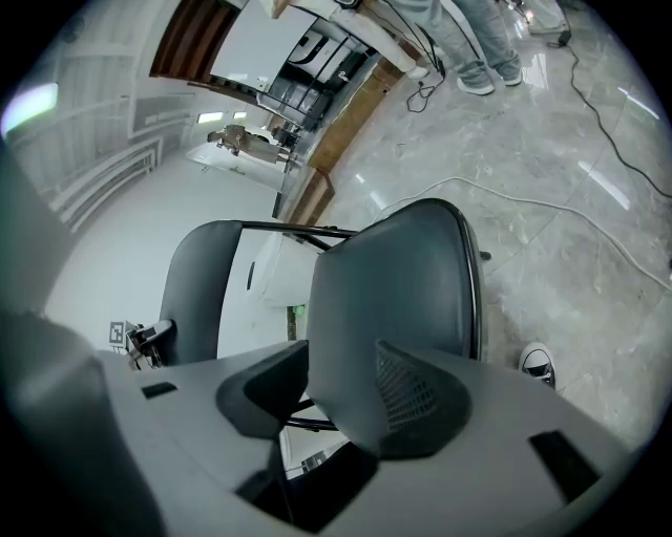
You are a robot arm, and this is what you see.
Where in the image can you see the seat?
[390, 295]
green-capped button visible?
No
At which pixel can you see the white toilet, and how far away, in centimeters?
I can't find the white toilet in this picture.
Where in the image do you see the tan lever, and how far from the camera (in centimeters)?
I don't see the tan lever anywhere in the frame.
